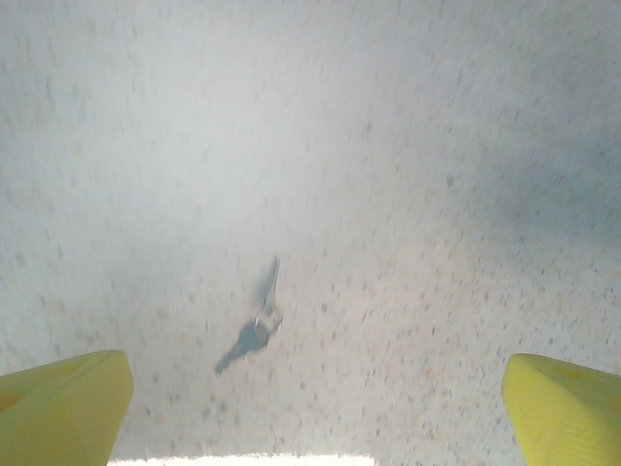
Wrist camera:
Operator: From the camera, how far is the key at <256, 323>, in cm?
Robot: About 18.3 cm.
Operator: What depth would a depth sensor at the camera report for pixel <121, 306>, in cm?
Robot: About 16.2 cm.
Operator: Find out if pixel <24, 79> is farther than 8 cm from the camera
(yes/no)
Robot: Yes.
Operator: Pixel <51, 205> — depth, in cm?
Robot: About 15.5 cm.
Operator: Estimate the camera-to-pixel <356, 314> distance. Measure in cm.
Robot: About 20.5 cm.
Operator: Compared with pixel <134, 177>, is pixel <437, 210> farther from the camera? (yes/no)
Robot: Yes.
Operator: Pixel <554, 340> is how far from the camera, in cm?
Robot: About 26.3 cm.
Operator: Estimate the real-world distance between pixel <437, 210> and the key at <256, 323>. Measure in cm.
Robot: About 13.0 cm.
